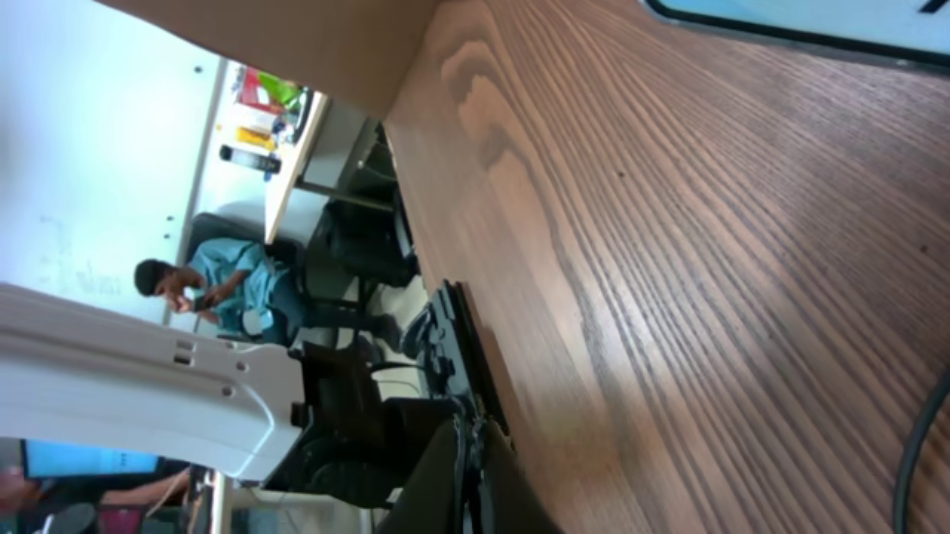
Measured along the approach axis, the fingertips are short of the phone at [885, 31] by 15.4 cm.
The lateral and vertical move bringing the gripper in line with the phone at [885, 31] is 17.4 cm to the right and 7.7 cm up.
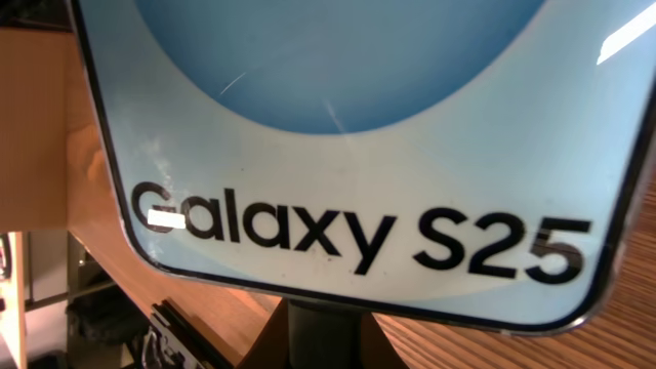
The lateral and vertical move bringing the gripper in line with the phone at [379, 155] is 0.7 cm to the right and 5.7 cm up.
